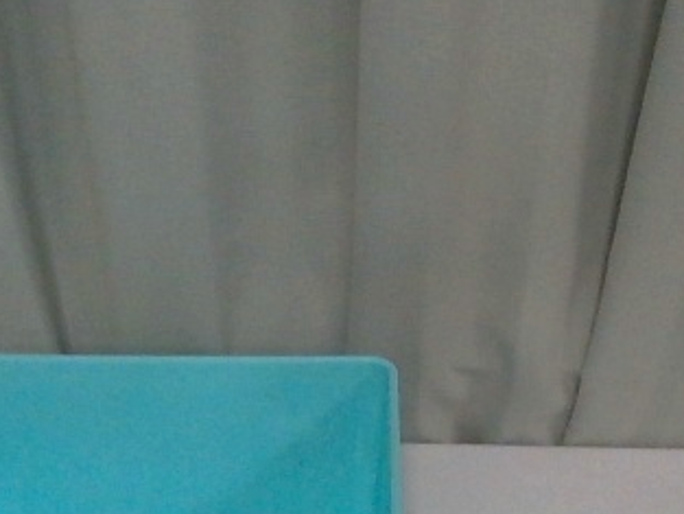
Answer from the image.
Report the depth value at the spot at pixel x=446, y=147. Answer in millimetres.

I'd say 423 millimetres.

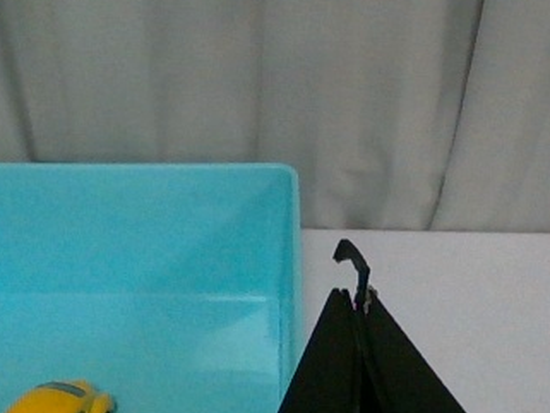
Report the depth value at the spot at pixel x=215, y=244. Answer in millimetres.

I'd say 443 millimetres.

